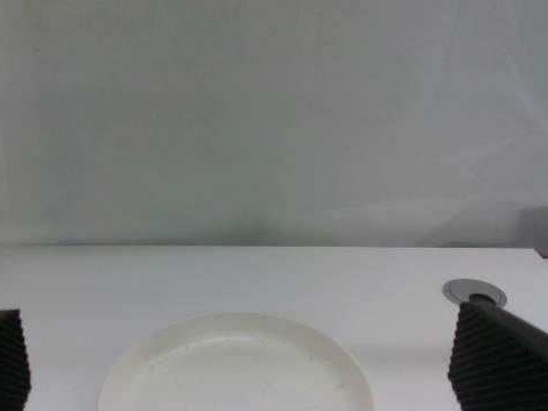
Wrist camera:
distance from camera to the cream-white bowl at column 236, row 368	397 mm.
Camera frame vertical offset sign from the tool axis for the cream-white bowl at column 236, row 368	Down.
